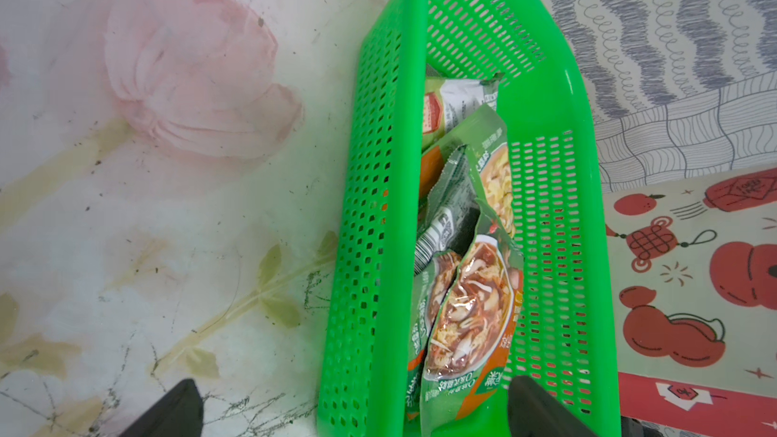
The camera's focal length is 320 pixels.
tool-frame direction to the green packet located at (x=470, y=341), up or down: Down.
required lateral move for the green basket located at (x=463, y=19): Right.
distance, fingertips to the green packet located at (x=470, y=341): 16 cm.
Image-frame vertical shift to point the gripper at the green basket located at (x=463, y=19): Up.
